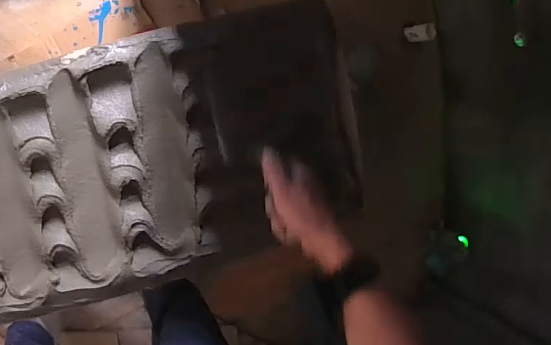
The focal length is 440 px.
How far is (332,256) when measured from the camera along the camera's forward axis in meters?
0.459

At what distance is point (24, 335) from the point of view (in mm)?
805

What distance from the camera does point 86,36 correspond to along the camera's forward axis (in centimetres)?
85.0

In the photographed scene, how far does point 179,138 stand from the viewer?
2.085 feet

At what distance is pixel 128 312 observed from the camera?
1007mm

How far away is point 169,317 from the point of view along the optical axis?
2.823 feet

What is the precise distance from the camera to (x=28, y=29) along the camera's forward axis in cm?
79.4
